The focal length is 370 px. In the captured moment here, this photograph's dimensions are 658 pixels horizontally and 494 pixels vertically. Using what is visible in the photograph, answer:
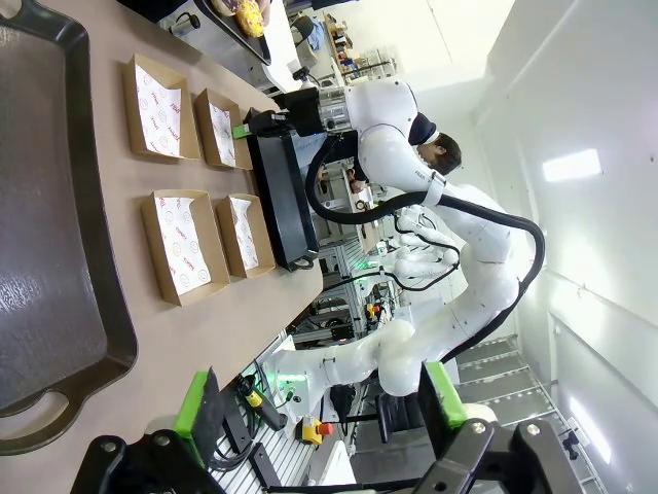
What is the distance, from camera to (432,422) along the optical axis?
4.18 inches

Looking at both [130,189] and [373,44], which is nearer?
[130,189]

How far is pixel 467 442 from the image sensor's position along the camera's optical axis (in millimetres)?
82

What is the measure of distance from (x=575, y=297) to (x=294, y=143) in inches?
119.25

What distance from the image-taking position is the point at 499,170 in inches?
170.84

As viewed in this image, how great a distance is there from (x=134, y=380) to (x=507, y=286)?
25.11 inches

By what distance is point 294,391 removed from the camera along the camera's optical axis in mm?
979

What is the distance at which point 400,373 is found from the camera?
88.1cm

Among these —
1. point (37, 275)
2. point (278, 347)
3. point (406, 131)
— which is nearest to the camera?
point (37, 275)

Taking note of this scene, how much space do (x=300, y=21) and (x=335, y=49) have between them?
0.756 meters

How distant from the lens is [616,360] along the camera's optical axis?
7.154 feet

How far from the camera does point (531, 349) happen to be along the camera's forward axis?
4279 millimetres

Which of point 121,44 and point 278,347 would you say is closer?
point 121,44

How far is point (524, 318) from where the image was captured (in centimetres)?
436.1

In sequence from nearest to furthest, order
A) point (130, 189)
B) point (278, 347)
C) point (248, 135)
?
1. point (130, 189)
2. point (248, 135)
3. point (278, 347)

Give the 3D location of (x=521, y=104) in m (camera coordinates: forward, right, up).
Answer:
(3.198, 1.942, 1.483)

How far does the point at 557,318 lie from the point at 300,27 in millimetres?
4566

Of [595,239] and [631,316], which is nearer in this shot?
[631,316]

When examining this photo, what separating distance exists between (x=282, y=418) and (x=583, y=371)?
3.232m

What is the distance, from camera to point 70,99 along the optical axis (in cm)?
30.7

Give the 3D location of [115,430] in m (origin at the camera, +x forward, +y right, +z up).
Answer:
(0.296, -0.211, -0.176)

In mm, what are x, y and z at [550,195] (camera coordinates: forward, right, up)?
(3081, 2107, 541)

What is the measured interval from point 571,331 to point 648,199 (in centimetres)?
184.9
